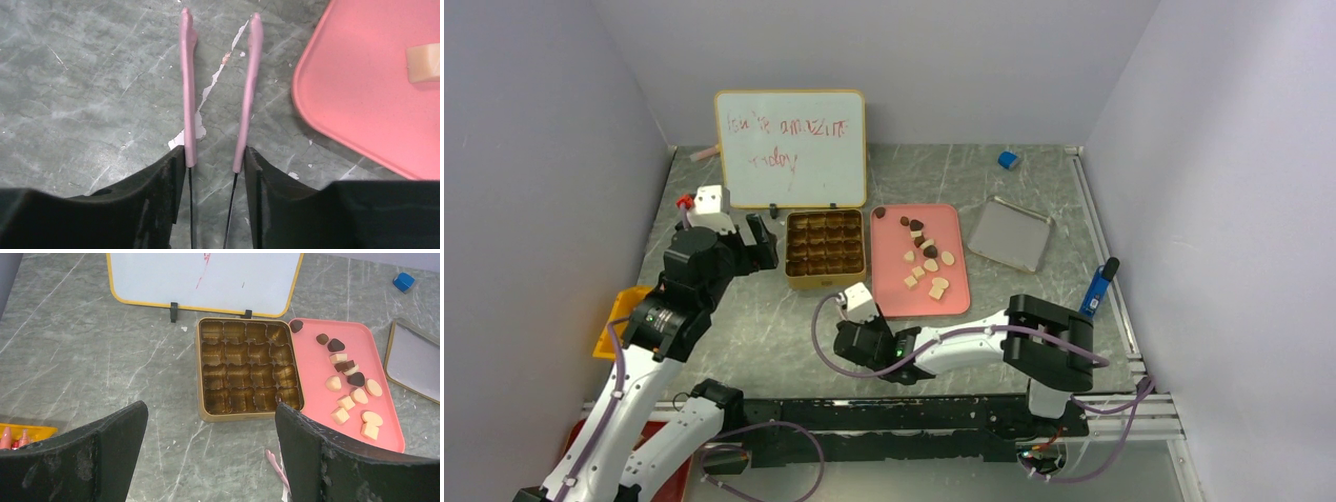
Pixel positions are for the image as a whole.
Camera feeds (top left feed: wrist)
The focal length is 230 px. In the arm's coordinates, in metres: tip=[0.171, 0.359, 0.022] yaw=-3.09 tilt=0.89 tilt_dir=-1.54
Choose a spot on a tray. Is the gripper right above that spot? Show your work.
Tray: at (373, 108)
Going straight down, the gripper lands at: (215, 149)
Error right in the image ≈ 0.118 m
Error up in the image ≈ 0.029 m
Image right, in the arm's axes = (cos(yaw), sin(yaw)) = (cos(-3.09), sin(-3.09)) = (-0.999, -0.052)
Image up, in the arm's axes = (-sin(yaw), cos(yaw)) = (0.052, -0.999)
Move = error right * image right + error up * image up = 0.118 * (-0.999, -0.052) + 0.029 * (0.052, -0.999) = (-0.116, -0.035) m
New position = tip + move = (0.171, 0.359) + (-0.116, -0.035) = (0.055, 0.324) m
Distance to move = sqrt((-0.116)^2 + (-0.035)^2) = 0.121 m
Lined up (within 0.02 m)? 0.121 >= 0.02, so no
